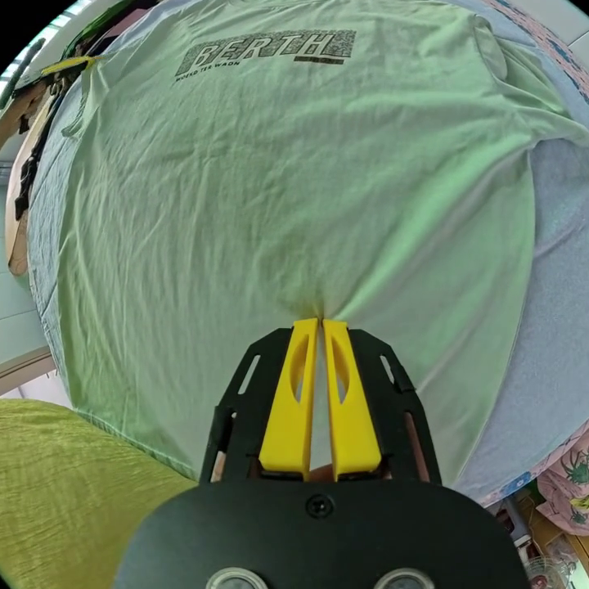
- Distance from camera to point x=206, y=263: does it exceed 0.3 meters? Reply YES or NO.
= NO.
- Distance from camera to point x=430, y=261: does it exceed 0.4 meters? Reply YES or NO.
= NO.
- Distance from camera to point x=295, y=453: does it exceed 0.02 meters? Reply YES or NO.
= YES.
- Distance from camera to point x=509, y=469: does it exceed 0.11 meters? Reply YES or NO.
= YES.
- Distance from camera to point x=277, y=250: does it exceed 0.5 meters? Reply YES or NO.
= NO.
- Distance from camera to point x=309, y=146: does it exceed 0.09 meters? Reply YES or NO.
= YES.
- From this vantage point, how far off is point x=475, y=483? (in metres) Leave out the unit.
= 0.161
- Kindly provide the distance between point x=509, y=469 and point x=309, y=146. (in metres) Leave out the unit.
= 0.446
